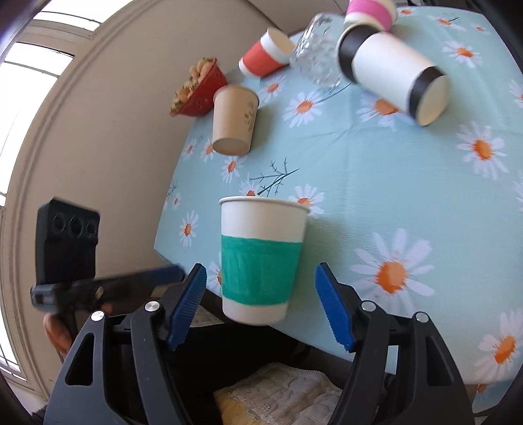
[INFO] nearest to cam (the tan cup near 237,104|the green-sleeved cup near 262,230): the green-sleeved cup
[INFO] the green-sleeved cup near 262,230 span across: 5.6 cm
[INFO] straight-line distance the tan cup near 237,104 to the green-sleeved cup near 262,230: 19.5 cm
